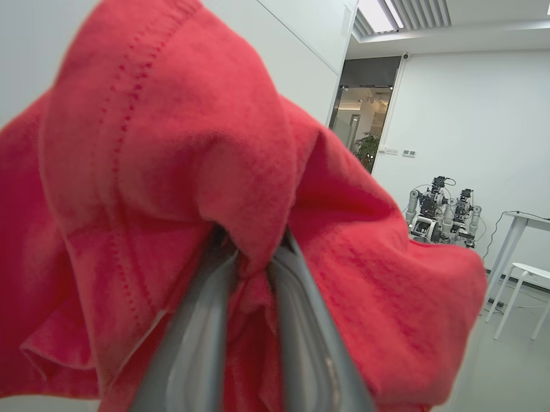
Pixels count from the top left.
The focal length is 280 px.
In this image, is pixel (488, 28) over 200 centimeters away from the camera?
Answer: yes
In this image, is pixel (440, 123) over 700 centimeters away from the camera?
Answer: no
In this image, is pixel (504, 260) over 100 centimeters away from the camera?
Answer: yes
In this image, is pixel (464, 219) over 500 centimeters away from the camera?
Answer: no
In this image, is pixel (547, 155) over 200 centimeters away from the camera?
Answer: yes
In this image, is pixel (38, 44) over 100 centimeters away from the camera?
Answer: no
